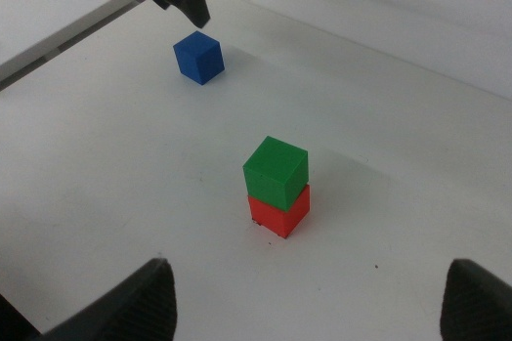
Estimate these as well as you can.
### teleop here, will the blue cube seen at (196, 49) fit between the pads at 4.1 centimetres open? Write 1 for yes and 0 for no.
0

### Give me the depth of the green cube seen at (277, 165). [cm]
45.1 centimetres

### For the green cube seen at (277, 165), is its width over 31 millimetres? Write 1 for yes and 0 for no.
1

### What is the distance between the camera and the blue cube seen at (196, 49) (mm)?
651 millimetres

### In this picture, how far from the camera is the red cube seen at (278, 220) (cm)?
49.4 centimetres

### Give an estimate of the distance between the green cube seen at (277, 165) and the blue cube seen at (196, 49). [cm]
29.2 centimetres

